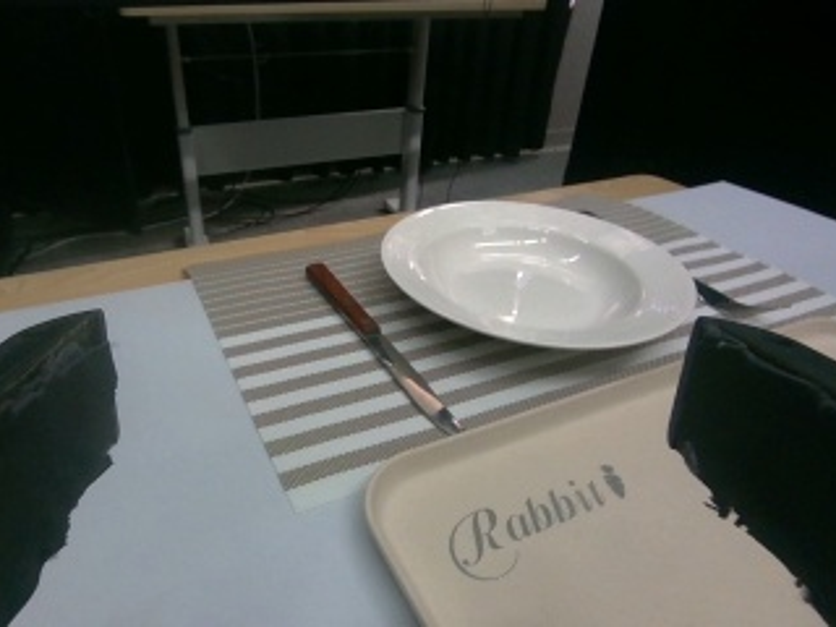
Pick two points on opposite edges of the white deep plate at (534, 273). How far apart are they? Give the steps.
Physical size ≈ 20.7 cm
Edges: (381, 248), (693, 300)
Apparent size = sqrt((693 - 381)^2 + (300 - 248)^2) = 316 px
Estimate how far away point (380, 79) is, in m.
2.15
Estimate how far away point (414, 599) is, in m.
0.22
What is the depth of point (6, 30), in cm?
145.1
